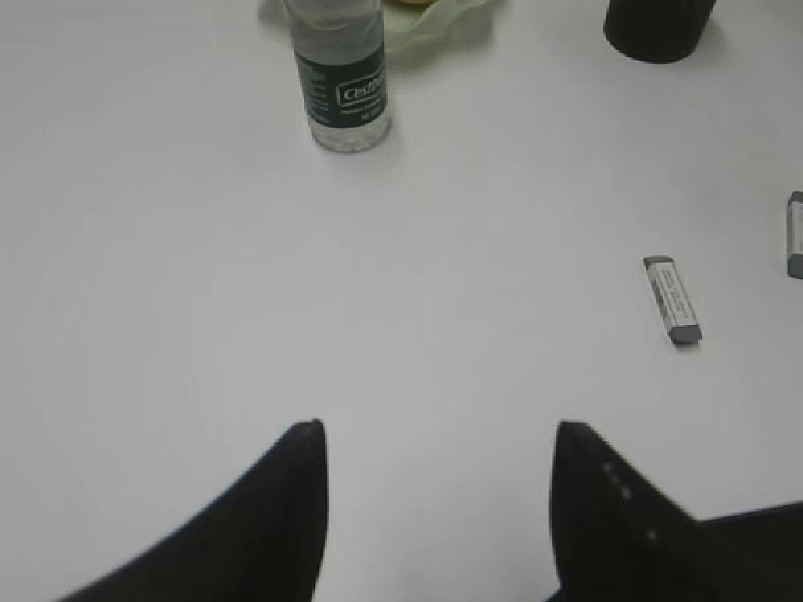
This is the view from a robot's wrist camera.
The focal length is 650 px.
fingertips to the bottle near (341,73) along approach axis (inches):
13.0
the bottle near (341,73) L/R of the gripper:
left
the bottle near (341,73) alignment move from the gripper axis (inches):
left by 2.2 / up by 2.3
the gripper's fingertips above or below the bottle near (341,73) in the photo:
below
